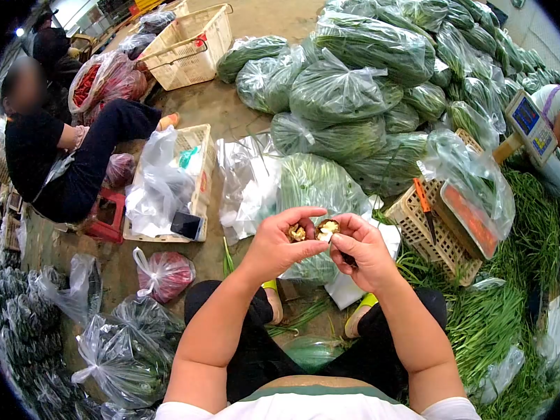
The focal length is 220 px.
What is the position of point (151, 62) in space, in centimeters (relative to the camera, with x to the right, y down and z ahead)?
(-75.4, -86.4, 86.3)

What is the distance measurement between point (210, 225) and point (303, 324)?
51.1 cm

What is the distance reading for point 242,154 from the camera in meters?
0.895

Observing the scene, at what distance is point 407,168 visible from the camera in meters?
0.670

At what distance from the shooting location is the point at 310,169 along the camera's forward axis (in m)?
0.671

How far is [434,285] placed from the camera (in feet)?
1.884

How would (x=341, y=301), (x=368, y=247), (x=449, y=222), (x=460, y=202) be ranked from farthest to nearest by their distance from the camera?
1. (x=341, y=301)
2. (x=449, y=222)
3. (x=460, y=202)
4. (x=368, y=247)

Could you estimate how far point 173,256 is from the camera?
738 mm

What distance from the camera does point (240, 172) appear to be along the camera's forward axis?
86.9 centimetres

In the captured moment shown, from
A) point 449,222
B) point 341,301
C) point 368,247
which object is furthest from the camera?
point 341,301

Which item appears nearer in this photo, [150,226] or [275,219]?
[275,219]

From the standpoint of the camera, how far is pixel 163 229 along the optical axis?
0.700m

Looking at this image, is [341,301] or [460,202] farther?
[341,301]

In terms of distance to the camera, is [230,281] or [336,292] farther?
[336,292]

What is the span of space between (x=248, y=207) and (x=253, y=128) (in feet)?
1.396

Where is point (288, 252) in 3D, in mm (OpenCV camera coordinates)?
(10, 50, 250)

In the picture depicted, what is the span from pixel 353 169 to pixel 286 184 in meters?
0.261

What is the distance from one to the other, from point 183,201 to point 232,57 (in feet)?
2.716

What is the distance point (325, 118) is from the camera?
61.5 centimetres

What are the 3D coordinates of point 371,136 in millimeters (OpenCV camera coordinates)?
(303, -245, 640)

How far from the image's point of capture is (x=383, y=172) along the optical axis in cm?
70.1

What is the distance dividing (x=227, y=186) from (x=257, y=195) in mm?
141

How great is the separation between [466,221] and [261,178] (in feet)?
2.382
